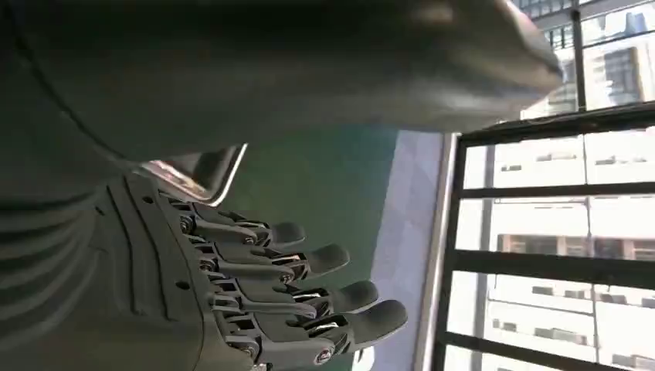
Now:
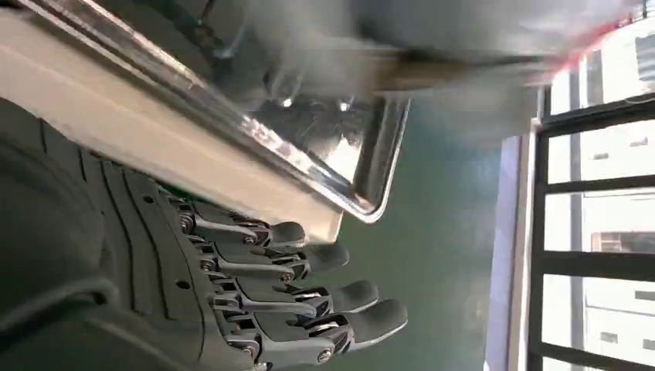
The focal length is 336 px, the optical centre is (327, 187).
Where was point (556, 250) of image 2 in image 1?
[466, 249]
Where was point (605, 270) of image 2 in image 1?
[504, 267]
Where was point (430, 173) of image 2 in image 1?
[318, 170]
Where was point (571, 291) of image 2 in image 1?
[476, 286]
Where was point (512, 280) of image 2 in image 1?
[427, 275]
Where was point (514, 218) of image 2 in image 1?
[433, 218]
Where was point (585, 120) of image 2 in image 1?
[499, 133]
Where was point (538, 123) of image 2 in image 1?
[462, 132]
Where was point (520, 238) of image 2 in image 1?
[437, 237]
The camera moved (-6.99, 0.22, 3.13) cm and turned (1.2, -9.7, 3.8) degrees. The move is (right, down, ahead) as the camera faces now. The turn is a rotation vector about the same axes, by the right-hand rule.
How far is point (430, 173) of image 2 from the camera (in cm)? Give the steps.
Match in image 1: (318, 170)
Lens distortion: small
Corrected for the turn = (318, 170) rotated by (-1.2, 9.7, -3.8) degrees = (374, 176)
Disparity in x = 374 − 430 = -56 px
Pixels from centre = 374 − 327 = 47 px
Depth = (focal length × move right − pixels from centre × move ahead) / disparity = (336 × (-6.99) − 47 × 3.13) / (-56) = (-2348.64 − 147.11) / (-56) = -2495.75 / (-56) = 44.6 cm
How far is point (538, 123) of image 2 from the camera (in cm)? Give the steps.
Match in image 1: (462, 132)
Lens distortion: small
Corrected for the turn = (462, 132) rotated by (-1.2, 9.7, -3.8) degrees = (529, 123)
Disparity in x = 529 − 538 = -9 px, too small to triangulate
Estimated depth ≈ 262.8 cm
